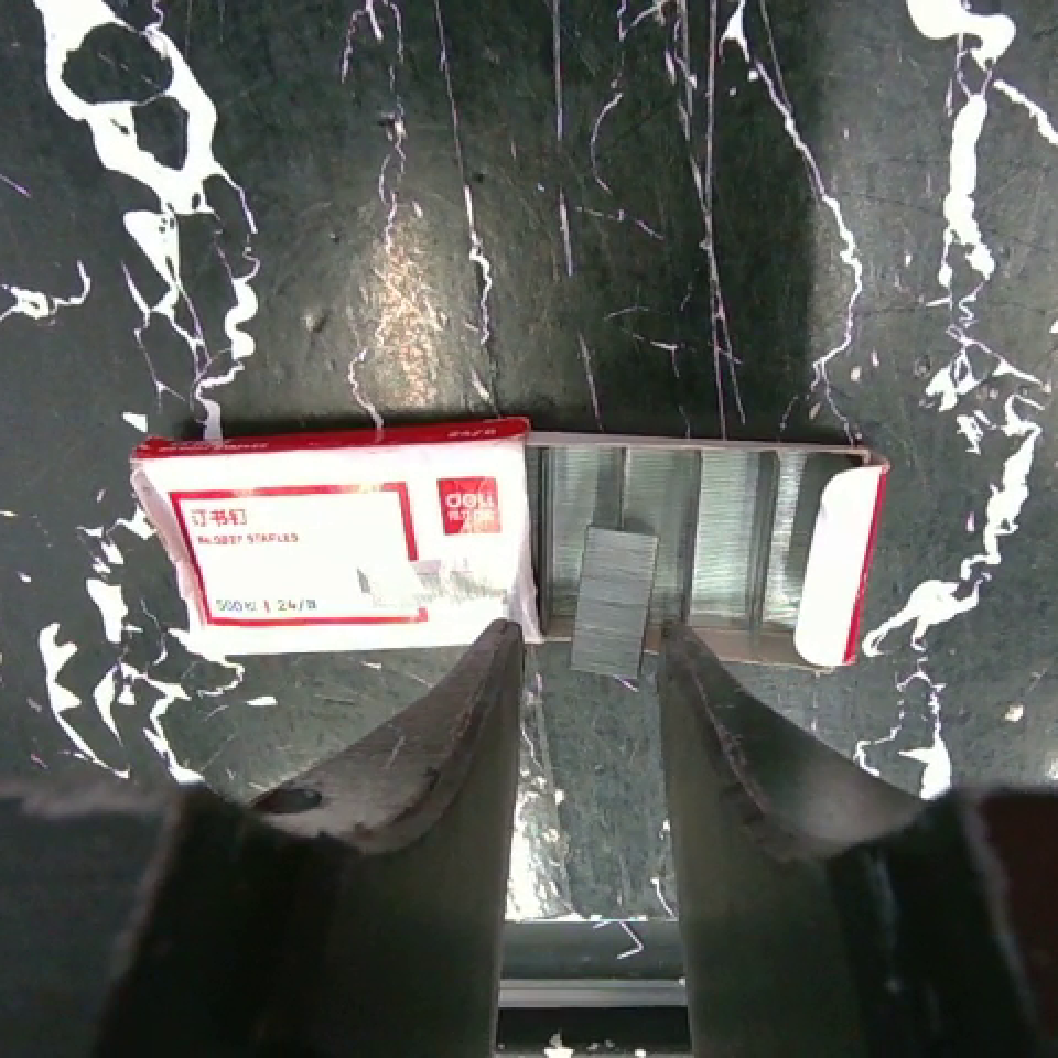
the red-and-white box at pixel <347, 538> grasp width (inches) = 1.6
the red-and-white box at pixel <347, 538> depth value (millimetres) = 149
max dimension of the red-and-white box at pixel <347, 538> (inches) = 2.5
